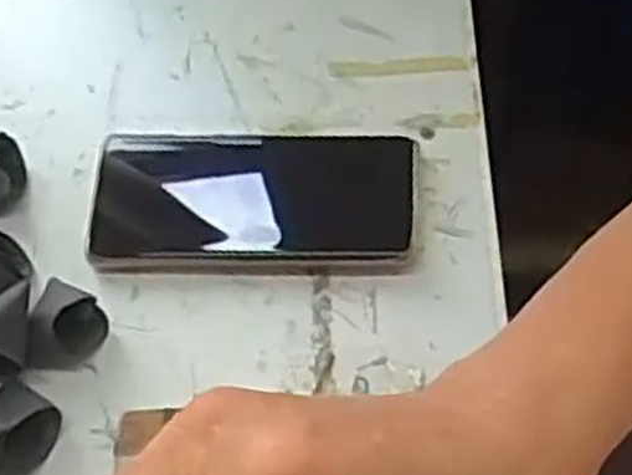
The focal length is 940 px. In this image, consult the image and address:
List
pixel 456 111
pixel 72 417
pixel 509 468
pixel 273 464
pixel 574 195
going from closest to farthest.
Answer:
pixel 273 464 < pixel 509 468 < pixel 72 417 < pixel 456 111 < pixel 574 195

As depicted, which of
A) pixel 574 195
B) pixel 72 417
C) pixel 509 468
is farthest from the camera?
pixel 574 195

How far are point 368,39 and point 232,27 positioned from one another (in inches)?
2.99

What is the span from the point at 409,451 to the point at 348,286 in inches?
11.97

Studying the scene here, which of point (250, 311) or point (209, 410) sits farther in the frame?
point (250, 311)

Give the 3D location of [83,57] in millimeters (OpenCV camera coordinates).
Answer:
(-123, -95, 555)

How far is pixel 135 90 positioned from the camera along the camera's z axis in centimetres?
54.7

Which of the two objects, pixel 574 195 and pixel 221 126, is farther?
pixel 574 195

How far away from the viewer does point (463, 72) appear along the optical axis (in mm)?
533

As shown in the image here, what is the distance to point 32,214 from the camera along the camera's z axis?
0.511 m

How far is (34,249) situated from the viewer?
0.498 metres

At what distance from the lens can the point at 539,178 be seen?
3.645 feet

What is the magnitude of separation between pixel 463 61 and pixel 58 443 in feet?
0.960

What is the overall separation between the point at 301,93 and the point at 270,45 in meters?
0.037

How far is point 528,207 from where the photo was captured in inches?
43.31

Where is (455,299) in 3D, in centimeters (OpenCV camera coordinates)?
(6.8, 3.0, 45.9)

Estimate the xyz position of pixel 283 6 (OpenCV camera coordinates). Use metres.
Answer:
(-0.016, -0.128, 0.561)

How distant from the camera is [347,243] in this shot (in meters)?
0.469

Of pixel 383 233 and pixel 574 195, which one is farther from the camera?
pixel 574 195

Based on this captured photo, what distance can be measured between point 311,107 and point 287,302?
4.64 inches

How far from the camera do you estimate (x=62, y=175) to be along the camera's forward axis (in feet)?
1.713

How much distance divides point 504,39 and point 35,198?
0.550 metres

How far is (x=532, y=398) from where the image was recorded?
0.203 metres
